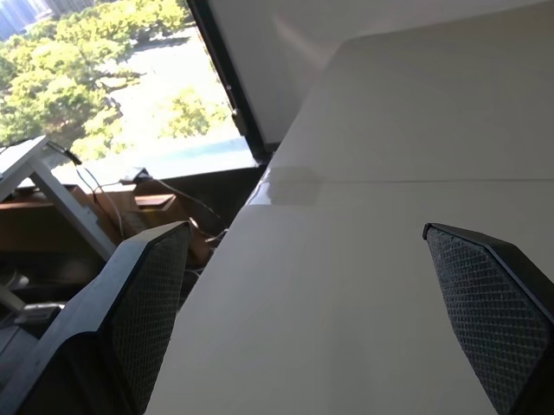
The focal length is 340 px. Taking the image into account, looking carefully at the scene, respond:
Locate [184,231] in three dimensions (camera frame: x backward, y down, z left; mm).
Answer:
(-95, 6, 25)

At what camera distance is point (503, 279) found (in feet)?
0.224

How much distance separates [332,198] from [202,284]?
138mm

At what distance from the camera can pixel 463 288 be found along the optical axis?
83 millimetres

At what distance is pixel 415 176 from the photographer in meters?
0.301

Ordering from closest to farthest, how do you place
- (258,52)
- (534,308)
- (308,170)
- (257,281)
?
(534,308), (257,281), (308,170), (258,52)

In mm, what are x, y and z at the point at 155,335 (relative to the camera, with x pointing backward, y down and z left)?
(-73, 27, 26)

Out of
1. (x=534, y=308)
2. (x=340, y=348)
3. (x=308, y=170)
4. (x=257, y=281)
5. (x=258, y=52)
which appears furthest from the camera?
(x=258, y=52)

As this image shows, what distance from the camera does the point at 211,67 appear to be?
1.004 m

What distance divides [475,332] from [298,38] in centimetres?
86.7

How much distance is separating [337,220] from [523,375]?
0.753ft

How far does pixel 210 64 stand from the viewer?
1000 mm

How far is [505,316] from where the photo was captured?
0.223 feet

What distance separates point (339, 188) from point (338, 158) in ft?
0.176

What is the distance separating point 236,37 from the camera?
875mm

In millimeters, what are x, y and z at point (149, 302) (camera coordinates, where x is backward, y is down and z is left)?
(-71, 20, 26)

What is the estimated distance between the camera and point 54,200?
104.3cm

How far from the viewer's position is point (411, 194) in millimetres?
284

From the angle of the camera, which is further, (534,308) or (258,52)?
(258,52)

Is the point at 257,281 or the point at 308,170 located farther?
the point at 308,170

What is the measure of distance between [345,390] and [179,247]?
0.441 ft

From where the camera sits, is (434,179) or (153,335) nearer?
(153,335)

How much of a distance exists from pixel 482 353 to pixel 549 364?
0.019m
